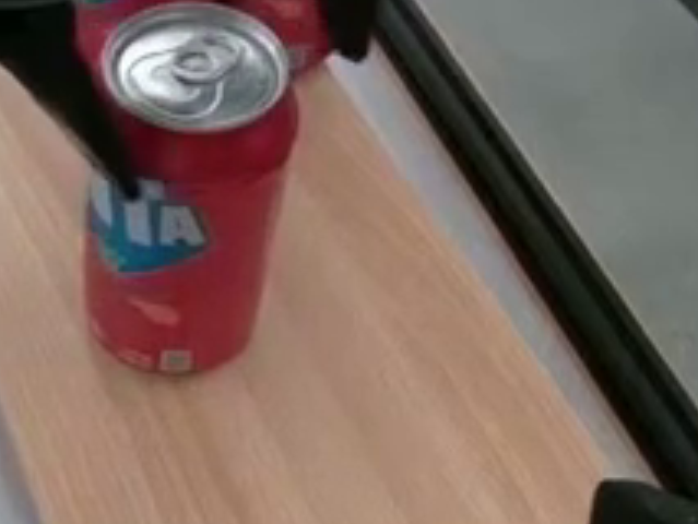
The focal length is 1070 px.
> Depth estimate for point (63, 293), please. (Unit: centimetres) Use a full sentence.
The estimated depth of point (63, 293) from the camera is 40.5 centimetres.
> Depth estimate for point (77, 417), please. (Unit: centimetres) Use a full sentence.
The estimated depth of point (77, 417) from the camera is 37.1 centimetres.
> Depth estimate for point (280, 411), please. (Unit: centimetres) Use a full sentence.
The estimated depth of point (280, 411) from the camera is 38.9 centimetres.
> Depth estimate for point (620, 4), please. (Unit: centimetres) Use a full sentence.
The estimated depth of point (620, 4) from the camera is 210.9 centimetres.
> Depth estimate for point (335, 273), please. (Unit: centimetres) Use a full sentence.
The estimated depth of point (335, 273) from the camera is 43.5 centimetres.
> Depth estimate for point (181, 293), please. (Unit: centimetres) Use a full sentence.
The estimated depth of point (181, 293) from the camera is 34.4 centimetres.
